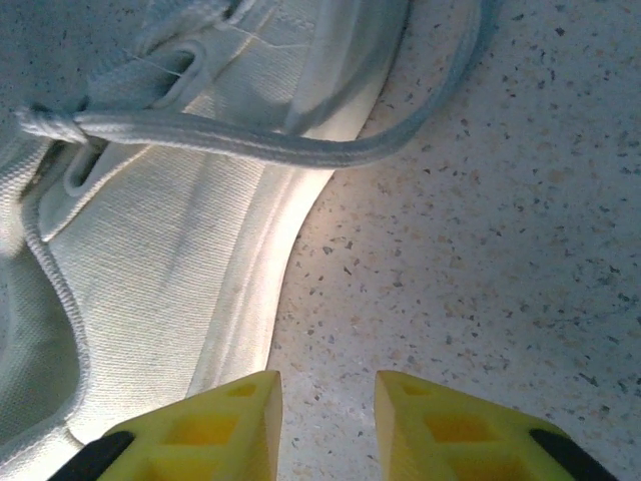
After trading the spots of the knot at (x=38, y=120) and the shoe, which way would the knot have moved in the picture, left or right?
(1) right
(2) left

(1)

Which way, rightward or leftward in the camera's view, must the shoe be slid to knock into the knot?
(1) leftward
(2) rightward

(1)

If pixels are streamed from the bottom row upward, does the knot arrive before the shoe?
(1) no
(2) yes

(1)

